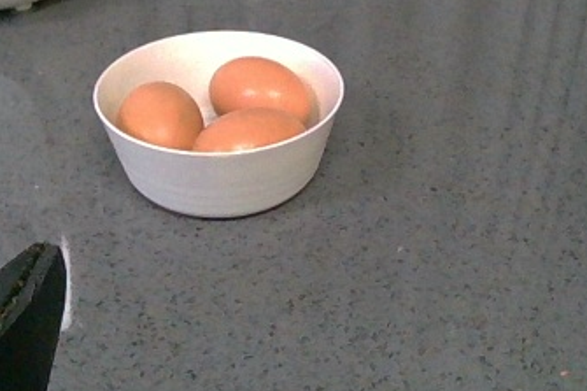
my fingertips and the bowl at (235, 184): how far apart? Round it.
The bowl sits 20 centimetres from the gripper's fingertips.
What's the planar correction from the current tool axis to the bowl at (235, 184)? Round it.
Aligning the claw with the bowl at (235, 184) in the gripper's own frame takes 3 centimetres left and 11 centimetres down.
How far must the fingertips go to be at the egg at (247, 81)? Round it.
The distance from the fingertips to the egg at (247, 81) is 26 centimetres.
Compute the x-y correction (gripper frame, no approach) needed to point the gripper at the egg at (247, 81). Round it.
Aligning the claw with the egg at (247, 81) in gripper coordinates takes 2 centimetres left and 10 centimetres down.
